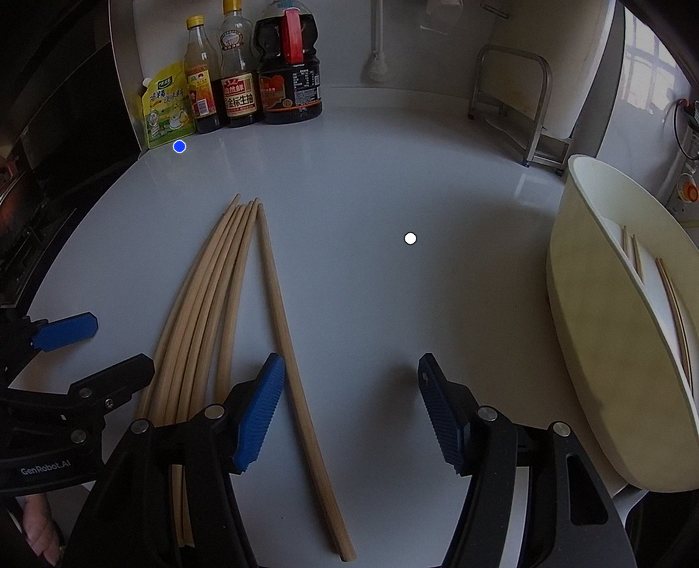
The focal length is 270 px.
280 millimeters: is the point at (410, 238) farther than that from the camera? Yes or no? no
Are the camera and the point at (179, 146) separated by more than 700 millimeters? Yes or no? no
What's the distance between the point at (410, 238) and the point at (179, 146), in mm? Straight line: 452 millimeters.
